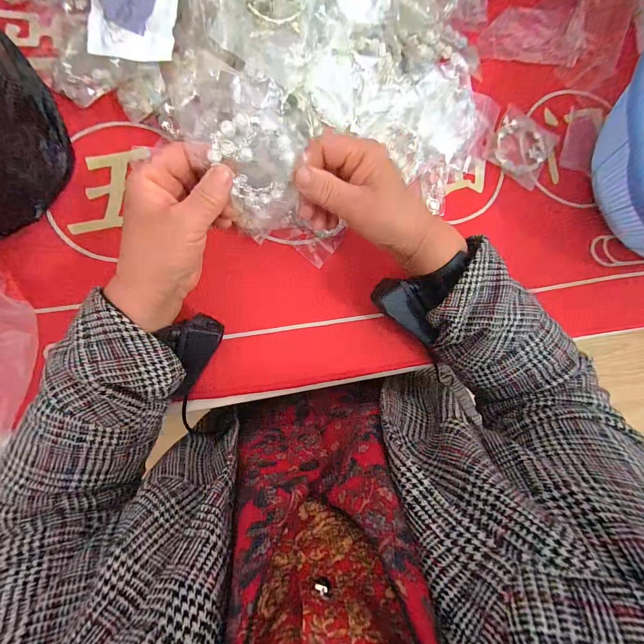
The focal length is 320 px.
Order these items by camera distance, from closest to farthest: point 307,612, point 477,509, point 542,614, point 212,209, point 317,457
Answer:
point 542,614
point 307,612
point 477,509
point 212,209
point 317,457

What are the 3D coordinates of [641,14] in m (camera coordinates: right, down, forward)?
(0.361, -0.347, 0.360)

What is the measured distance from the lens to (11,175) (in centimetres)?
24.5

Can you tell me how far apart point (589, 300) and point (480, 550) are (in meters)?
0.455

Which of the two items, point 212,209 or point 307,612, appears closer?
point 307,612

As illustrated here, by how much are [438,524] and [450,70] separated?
39.1 cm

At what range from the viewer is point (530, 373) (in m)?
0.269

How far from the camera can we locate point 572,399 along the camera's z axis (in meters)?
0.255

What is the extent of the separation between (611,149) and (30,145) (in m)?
0.507

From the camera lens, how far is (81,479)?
0.231 meters

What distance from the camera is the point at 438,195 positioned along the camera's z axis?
0.331 meters

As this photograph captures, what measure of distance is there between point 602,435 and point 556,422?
26mm

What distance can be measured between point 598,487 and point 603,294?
362 millimetres

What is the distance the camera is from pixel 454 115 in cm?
31.9

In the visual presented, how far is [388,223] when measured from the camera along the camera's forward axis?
24.3 centimetres

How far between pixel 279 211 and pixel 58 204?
203 mm

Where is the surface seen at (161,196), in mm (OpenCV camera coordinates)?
(-106, -83, 210)

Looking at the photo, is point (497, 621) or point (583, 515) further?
point (583, 515)

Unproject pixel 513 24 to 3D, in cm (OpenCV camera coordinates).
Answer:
(21.7, -33.6, 35.9)

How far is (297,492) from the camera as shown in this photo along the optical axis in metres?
0.211

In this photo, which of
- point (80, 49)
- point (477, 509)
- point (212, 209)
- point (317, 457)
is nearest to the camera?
point (477, 509)

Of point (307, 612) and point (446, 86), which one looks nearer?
point (307, 612)

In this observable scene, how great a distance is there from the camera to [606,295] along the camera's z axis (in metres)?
0.434
